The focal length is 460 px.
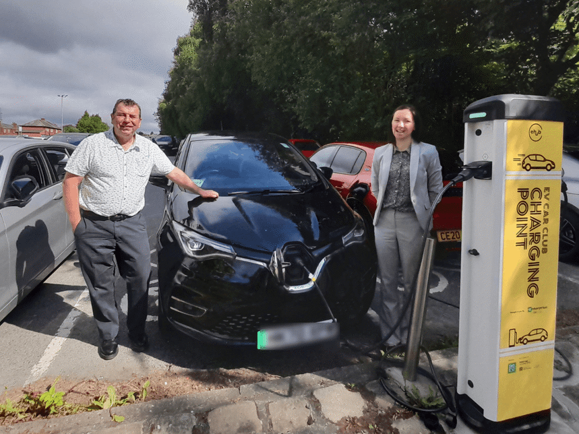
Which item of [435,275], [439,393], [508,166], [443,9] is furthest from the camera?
[443,9]

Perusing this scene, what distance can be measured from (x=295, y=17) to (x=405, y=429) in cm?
1780

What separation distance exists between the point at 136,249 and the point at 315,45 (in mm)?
15432

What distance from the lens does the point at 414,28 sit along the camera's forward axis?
41.2 ft

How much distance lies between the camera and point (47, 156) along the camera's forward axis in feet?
16.4

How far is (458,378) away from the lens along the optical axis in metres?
2.53

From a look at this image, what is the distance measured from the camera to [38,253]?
4043 mm

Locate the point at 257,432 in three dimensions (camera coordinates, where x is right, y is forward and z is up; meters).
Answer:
(-0.16, 2.33, -1.09)

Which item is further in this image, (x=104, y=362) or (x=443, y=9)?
(x=443, y=9)

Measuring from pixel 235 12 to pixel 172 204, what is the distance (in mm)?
24611

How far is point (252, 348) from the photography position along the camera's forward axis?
2931 millimetres

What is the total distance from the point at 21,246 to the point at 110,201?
113cm

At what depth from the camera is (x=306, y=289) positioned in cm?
291

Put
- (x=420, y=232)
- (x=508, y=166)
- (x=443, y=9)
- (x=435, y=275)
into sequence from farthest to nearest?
(x=443, y=9) → (x=435, y=275) → (x=420, y=232) → (x=508, y=166)

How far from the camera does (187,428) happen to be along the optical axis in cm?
236

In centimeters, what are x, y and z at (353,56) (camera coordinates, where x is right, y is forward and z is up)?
(208, 1495, 523)

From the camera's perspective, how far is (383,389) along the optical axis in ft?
8.76

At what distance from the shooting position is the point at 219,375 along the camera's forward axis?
3.04 metres

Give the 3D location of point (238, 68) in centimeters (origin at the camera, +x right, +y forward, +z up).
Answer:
(-327, 2935, 948)

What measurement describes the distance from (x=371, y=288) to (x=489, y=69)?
41.1ft

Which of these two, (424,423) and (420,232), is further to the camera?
(420,232)

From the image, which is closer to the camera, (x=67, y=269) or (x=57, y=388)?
(x=57, y=388)

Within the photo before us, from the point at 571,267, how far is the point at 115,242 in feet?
16.7
